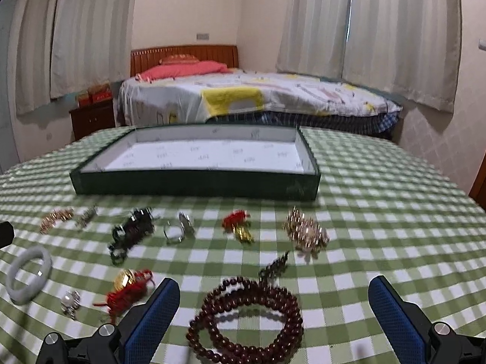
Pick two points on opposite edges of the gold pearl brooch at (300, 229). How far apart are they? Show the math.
Physical size ≈ 4.3 cm
Opposite edges: (287, 216), (321, 249)
Apparent size = √((321 − 287)² + (249 − 216)²) = 47 px
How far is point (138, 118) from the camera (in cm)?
124.5
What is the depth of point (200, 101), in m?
0.581
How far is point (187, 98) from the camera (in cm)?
63.1
